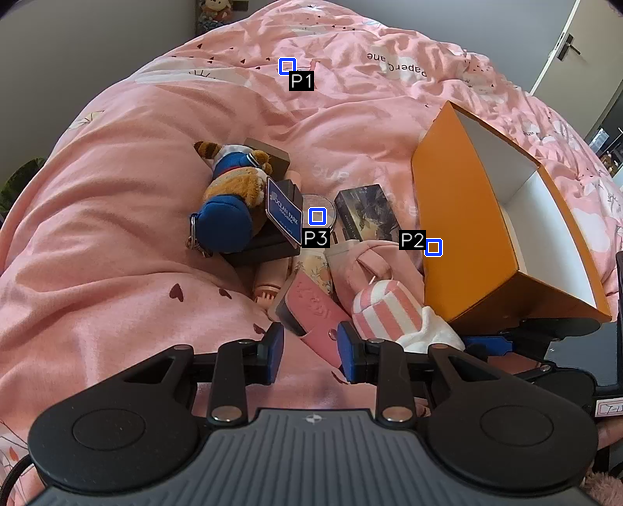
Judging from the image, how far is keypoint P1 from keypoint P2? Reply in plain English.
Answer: Just about 507 millimetres.
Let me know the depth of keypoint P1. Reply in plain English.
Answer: About 530 millimetres from the camera.
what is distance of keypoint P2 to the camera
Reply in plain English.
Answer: 290 millimetres or so.
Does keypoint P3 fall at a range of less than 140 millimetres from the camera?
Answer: No.
